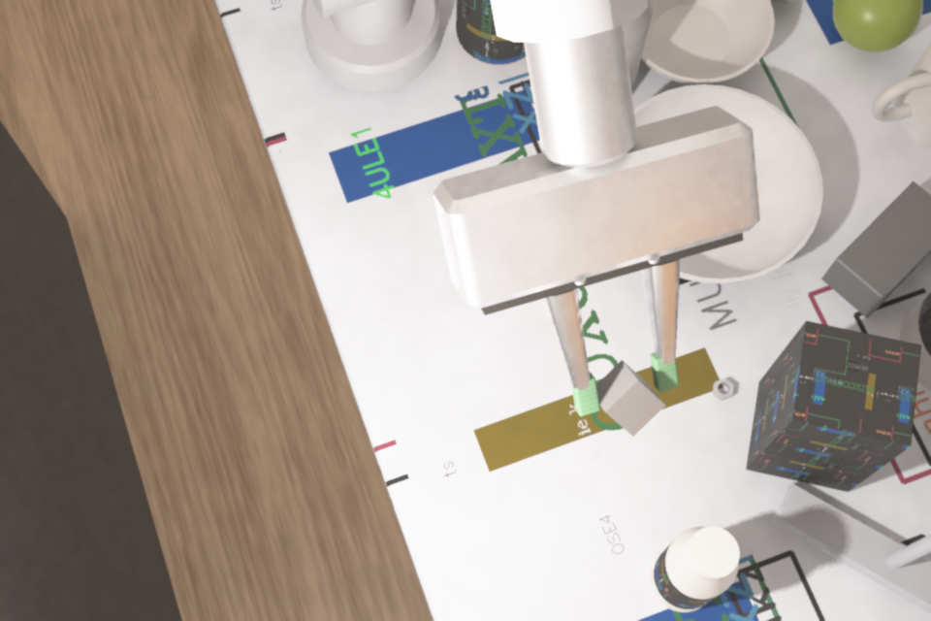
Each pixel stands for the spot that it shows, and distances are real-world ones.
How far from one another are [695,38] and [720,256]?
18.5 cm

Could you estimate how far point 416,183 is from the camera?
94.2 cm

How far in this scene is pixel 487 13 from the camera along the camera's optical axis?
91.1cm

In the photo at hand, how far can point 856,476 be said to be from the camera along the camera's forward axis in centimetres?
82.6

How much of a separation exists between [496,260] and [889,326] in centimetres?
48.2

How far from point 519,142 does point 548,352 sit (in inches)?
6.64

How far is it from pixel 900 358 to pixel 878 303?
125mm

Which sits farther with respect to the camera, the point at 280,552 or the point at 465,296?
the point at 280,552

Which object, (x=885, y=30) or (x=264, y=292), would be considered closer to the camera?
(x=885, y=30)

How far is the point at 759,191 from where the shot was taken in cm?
93.8

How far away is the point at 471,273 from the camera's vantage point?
1.720 feet

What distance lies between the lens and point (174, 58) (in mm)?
1711

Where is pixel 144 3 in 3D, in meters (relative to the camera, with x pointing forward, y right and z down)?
(1.741, -0.443, -0.423)

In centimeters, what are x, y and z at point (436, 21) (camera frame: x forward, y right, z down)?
(95.4, -2.2, -21.8)

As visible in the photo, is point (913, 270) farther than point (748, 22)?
No

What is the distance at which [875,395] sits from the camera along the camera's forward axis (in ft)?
2.478

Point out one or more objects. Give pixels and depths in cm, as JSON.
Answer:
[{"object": "block", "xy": [627, 398], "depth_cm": 57.8}]

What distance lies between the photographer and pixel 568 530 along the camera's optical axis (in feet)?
2.799
